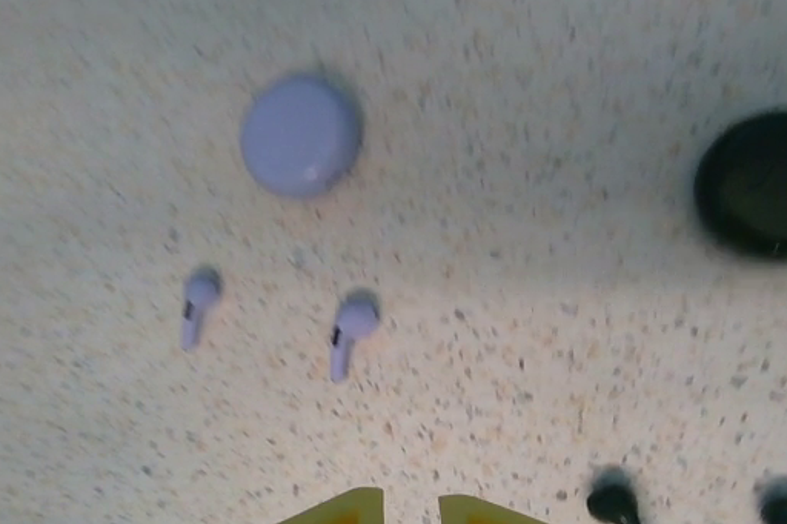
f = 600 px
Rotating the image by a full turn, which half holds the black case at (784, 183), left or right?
right
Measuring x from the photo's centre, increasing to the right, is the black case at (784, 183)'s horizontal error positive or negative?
positive
